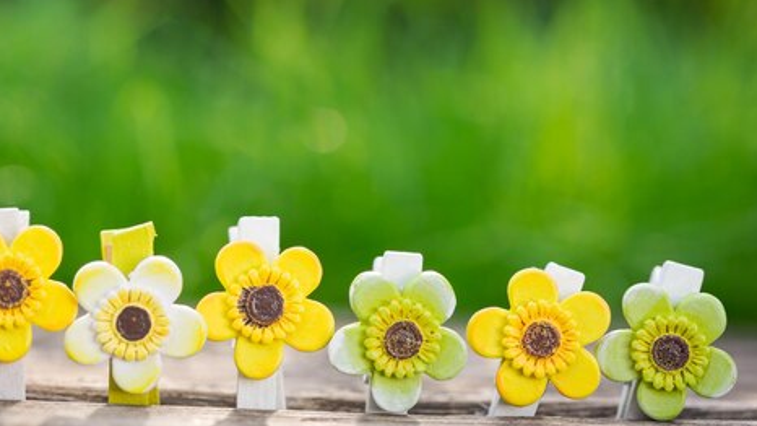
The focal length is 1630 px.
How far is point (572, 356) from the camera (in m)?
0.30
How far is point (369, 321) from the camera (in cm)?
29.5
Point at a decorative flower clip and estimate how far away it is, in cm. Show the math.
Pixel: (398, 337)
Edges: (379, 407), (418, 267)
Apparent span = sqrt((418 - 379)^2 + (407 - 267)^2) = 145 px
Real span ≈ 2.6 cm
Depth = focal length * real span / apparent span = 1630 * 2.6 / 145 = 29.2 cm
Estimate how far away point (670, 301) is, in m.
0.30
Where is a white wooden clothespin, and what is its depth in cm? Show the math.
Pixel: (272, 251)
Edges: (255, 217), (262, 408)
Apparent span = sqrt((262 - 255)^2 + (408 - 217)^2) = 191 px
Real span ≈ 3.5 cm
Depth = focal length * real span / apparent span = 1630 * 3.5 / 191 = 29.9 cm
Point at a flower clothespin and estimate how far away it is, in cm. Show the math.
Pixel: (265, 308)
Edges: (263, 218), (267, 408)
Apparent span = sqrt((267 - 263)^2 + (408 - 218)^2) = 190 px
Real span ≈ 3.5 cm
Depth = focal length * real span / apparent span = 1630 * 3.5 / 190 = 30.0 cm
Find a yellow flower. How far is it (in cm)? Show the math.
Pixel: (541, 339)
Edges: (467, 332), (598, 339)
Apparent span = sqrt((598 - 467)^2 + (339 - 332)^2) = 131 px
Real span ≈ 2.4 cm
Depth = focal length * real span / apparent span = 1630 * 2.4 / 131 = 29.9 cm
